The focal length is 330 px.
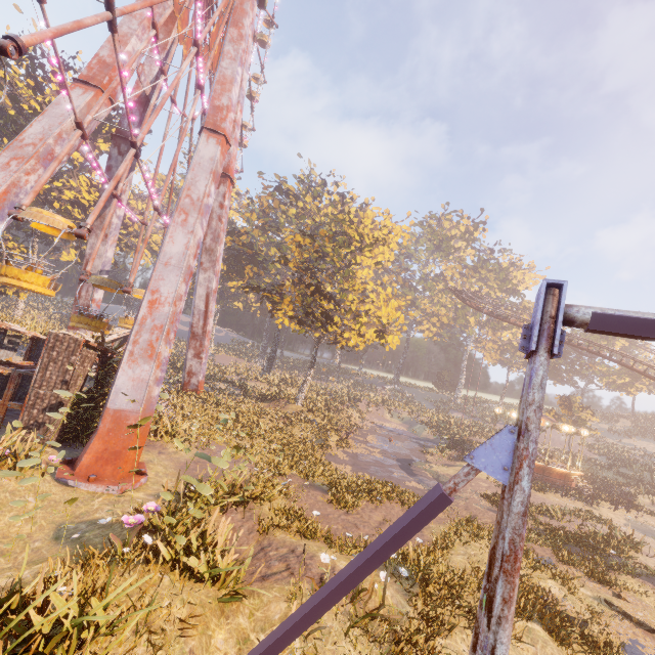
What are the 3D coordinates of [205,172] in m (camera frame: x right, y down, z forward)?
(-5.89, -7.47, 15.77)

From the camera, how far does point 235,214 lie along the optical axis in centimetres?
7175

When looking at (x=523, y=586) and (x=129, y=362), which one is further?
(x=129, y=362)

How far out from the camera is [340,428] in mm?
30844

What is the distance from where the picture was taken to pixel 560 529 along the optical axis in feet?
50.6

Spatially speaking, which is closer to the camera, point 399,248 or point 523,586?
point 523,586

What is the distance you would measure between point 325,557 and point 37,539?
6.66 metres

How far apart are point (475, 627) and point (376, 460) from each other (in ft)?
72.6

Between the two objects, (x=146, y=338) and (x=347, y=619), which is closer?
(x=347, y=619)

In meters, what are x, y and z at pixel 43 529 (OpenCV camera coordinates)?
(-6.78, 4.83, 7.82)

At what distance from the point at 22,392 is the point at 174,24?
22.6 meters

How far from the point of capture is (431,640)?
21.6 feet

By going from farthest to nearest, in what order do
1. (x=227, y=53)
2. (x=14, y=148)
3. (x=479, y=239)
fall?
1. (x=479, y=239)
2. (x=227, y=53)
3. (x=14, y=148)

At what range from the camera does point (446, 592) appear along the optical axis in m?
8.07

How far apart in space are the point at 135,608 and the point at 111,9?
15.1 meters

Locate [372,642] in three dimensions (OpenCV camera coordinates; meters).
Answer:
(0.87, 6.13, 6.38)

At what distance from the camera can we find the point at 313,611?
2.14 m

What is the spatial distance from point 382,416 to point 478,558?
3430 cm

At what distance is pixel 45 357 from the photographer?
36.6 ft

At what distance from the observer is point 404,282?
6462 cm

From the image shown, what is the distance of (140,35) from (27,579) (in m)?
23.2

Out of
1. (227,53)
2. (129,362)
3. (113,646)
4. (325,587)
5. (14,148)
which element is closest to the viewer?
(325,587)

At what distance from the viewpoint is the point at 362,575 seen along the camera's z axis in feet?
6.77
